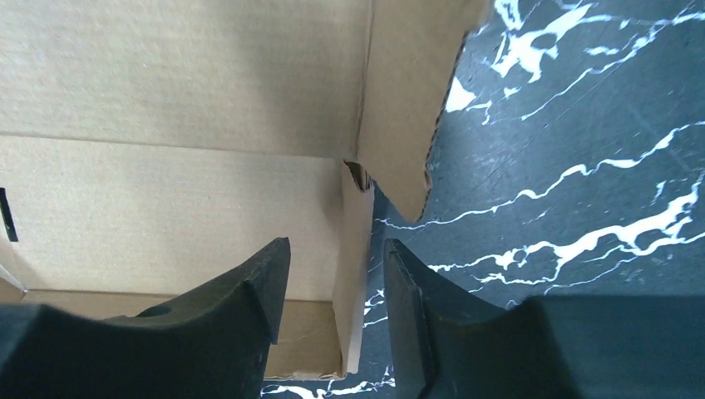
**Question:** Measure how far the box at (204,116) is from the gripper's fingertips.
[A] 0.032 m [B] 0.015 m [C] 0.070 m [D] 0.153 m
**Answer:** C

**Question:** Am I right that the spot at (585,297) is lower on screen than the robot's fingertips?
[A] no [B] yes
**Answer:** B

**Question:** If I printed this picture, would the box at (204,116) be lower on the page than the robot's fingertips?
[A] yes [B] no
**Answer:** B

